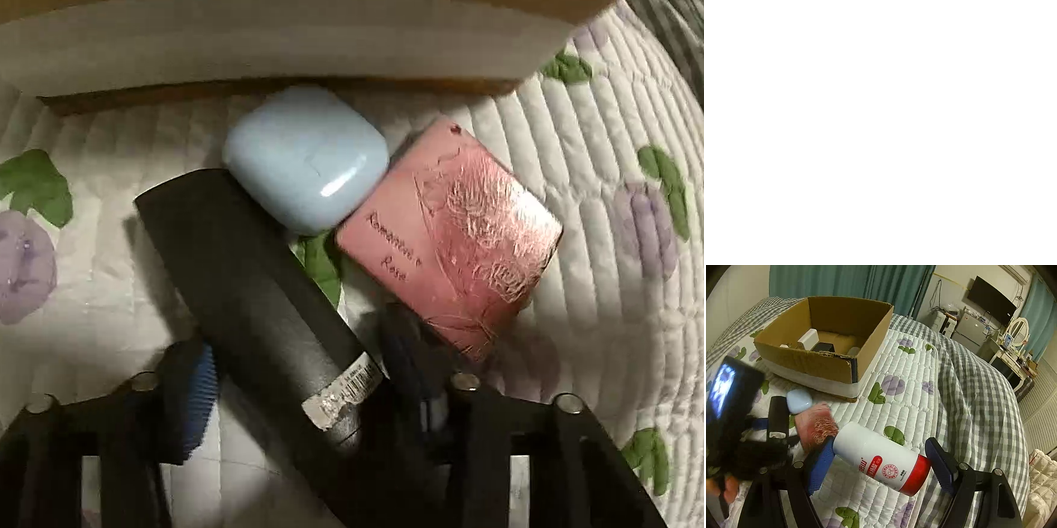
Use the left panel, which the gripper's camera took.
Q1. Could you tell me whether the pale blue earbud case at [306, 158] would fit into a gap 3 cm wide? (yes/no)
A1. no

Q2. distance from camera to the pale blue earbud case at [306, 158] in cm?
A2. 11.7 cm

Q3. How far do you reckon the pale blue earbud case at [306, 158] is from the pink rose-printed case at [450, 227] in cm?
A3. 5.5 cm

